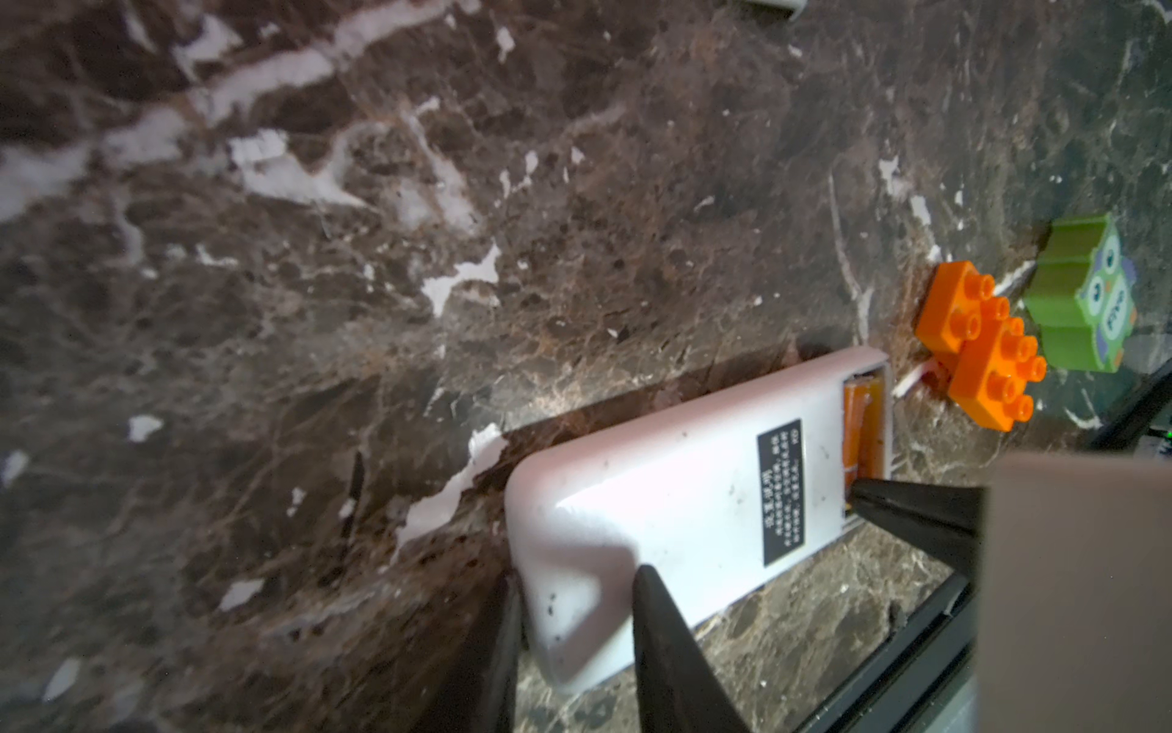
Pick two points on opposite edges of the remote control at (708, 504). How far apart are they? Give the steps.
Physical size ≈ 5.2 cm
Opposite edges: (675, 406), (741, 598)
Size in pixels = √((741 - 675)² + (598 - 406)²) = 203 px
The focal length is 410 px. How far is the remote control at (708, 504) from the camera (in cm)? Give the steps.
Depth = focal length · physical size / size in pixels = 410 · 5.2 / 203 = 10.5 cm
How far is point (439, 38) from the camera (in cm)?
8.6
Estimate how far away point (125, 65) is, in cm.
6.7
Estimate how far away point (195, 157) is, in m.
0.07
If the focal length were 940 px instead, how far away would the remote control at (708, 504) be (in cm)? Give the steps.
Depth = focal length · physical size / size in pixels = 940 · 5.2 / 203 = 24.1 cm
